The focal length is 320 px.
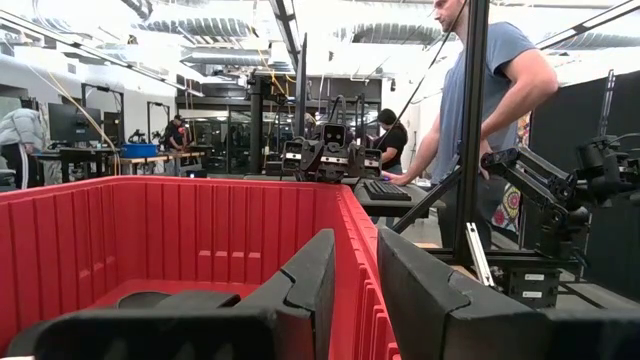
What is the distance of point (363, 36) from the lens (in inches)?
215.70

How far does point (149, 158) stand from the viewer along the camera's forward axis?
5.324 meters

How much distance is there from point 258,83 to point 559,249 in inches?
45.50

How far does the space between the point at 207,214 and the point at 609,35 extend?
660.7 centimetres

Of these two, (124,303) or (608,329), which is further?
(124,303)

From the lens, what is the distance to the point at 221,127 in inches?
259.94

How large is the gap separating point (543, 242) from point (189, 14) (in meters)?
5.753

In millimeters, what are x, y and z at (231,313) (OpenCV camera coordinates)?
(-10, 14, 35)

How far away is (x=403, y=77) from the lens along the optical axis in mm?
6366

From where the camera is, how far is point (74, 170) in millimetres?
4453

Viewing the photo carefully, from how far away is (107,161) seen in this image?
4.565 metres

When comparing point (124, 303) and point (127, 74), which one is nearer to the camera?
point (124, 303)

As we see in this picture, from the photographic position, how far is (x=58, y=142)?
4.217 m

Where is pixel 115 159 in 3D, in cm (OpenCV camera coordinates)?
(-297.8, -34.9, 461.9)

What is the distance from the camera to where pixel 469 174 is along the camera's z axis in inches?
30.64

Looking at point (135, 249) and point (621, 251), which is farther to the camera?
point (621, 251)

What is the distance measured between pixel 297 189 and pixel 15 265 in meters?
0.412
